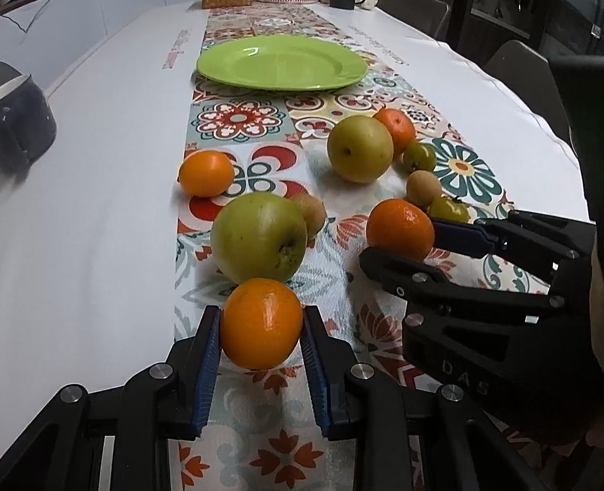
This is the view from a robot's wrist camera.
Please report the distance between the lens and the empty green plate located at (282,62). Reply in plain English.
About 0.361 m from the camera.
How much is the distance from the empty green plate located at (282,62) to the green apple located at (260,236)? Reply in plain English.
~0.331 m
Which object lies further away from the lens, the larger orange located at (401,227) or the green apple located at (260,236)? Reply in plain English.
The larger orange sits farther back.
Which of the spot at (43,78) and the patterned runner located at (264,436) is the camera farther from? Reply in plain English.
The spot at (43,78) is the farther one.
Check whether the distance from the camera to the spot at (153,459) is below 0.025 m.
no
